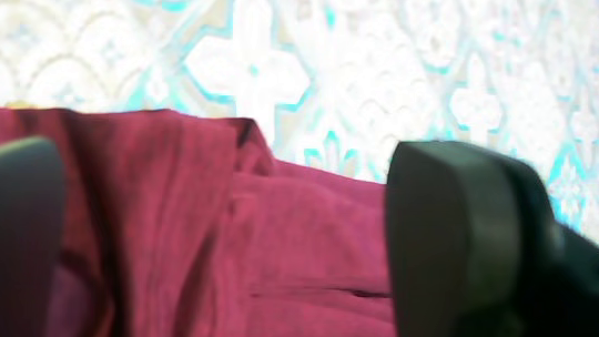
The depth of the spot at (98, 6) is 25.0 centimetres.
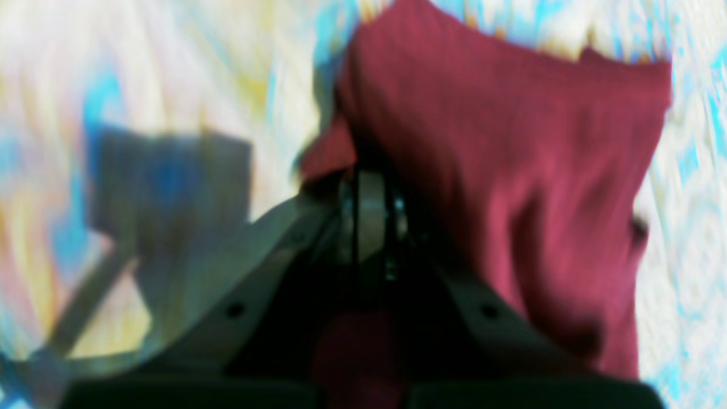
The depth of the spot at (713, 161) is 20.3 centimetres.
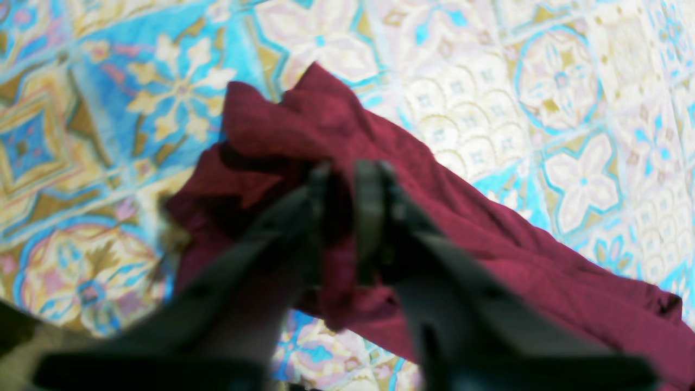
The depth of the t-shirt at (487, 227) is 22.1 centimetres.
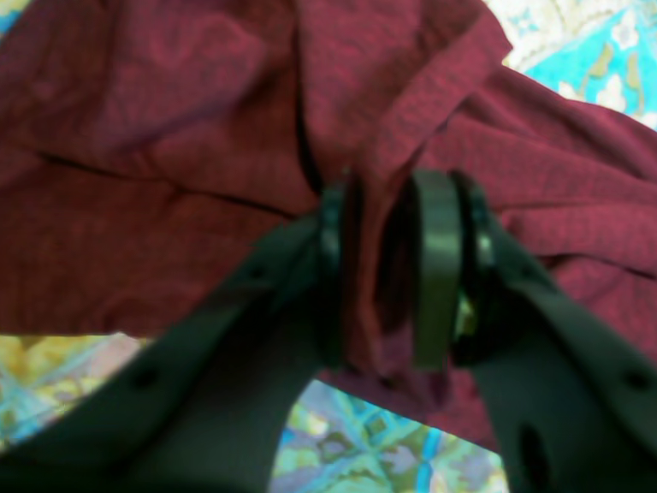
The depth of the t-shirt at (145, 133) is 15.5 centimetres.
